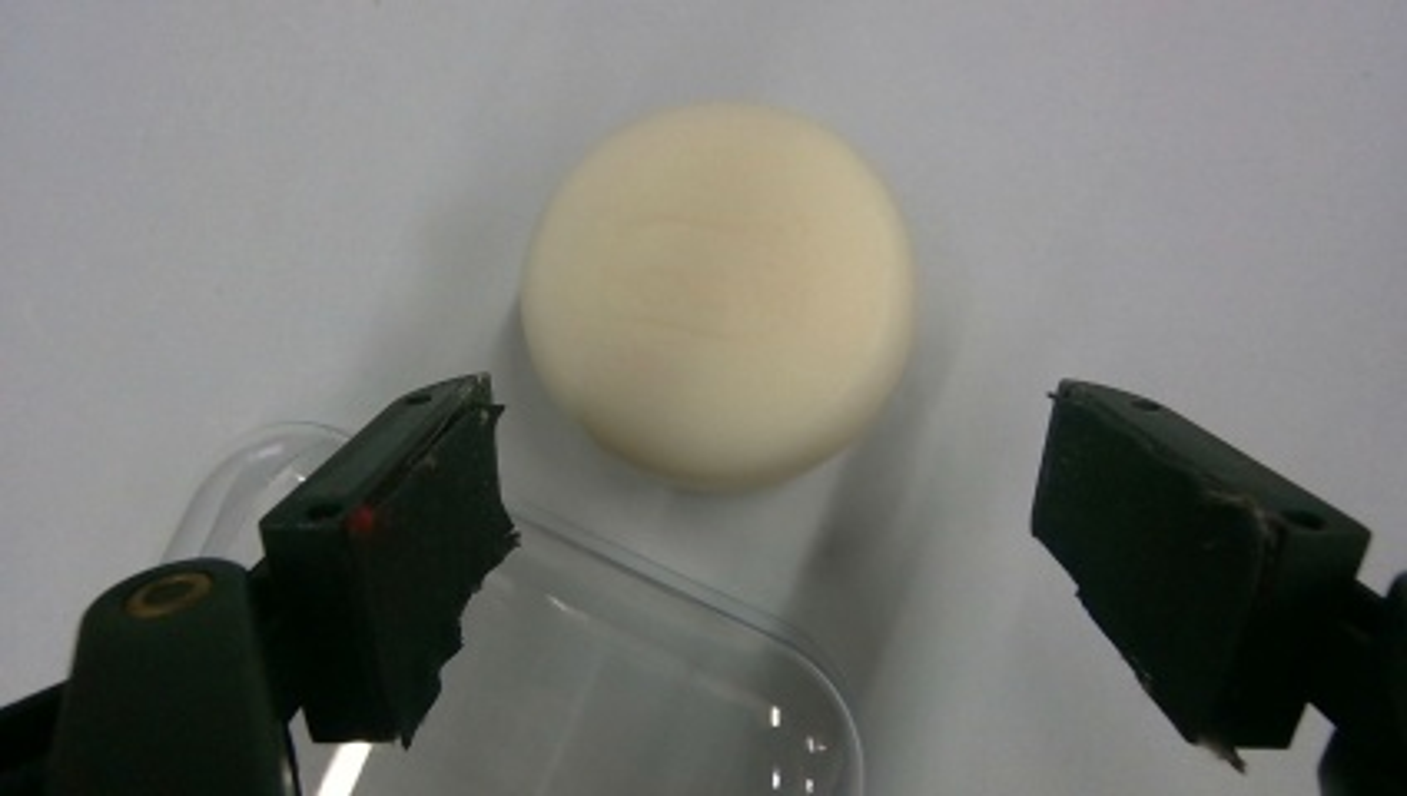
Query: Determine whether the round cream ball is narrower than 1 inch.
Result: No.
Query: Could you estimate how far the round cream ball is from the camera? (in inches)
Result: About 4.5 inches.
